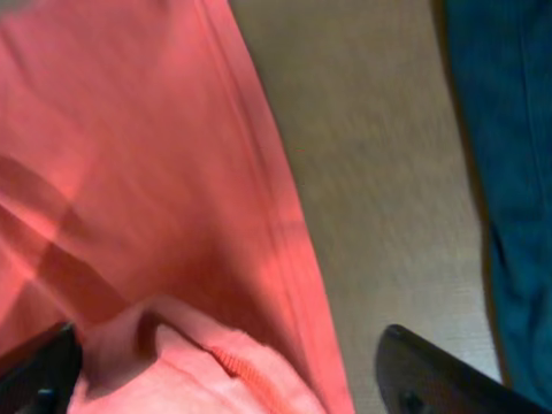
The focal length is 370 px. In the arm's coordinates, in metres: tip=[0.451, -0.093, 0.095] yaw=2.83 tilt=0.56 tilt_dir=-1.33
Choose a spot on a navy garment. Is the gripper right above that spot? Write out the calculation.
Navy garment: pixel (523, 41)
Spot straight below the gripper: (289, 281)
Error right in the picture ≈ 0.100 m
Error up in the picture ≈ 0.107 m
Picture right, in the arm's axes = (cos(yaw), sin(yaw)) = (cos(2.83), sin(2.83)) = (-0.952, 0.307)
Picture up, in the arm's axes = (-sin(yaw), cos(yaw)) = (-0.307, -0.952)
Move = error right · picture right + error up · picture up = 0.100 · (-0.952, 0.307) + 0.107 · (-0.307, -0.952) = (-0.128, -0.071) m
Target = tip + move = (0.451, -0.093) + (-0.128, -0.071) = (0.323, -0.164) m
Length of the move = √((-0.128)² + (-0.071)²) = 0.146 m
Lined up (within 0.02 m)? 0.146 ≥ 0.02, so no
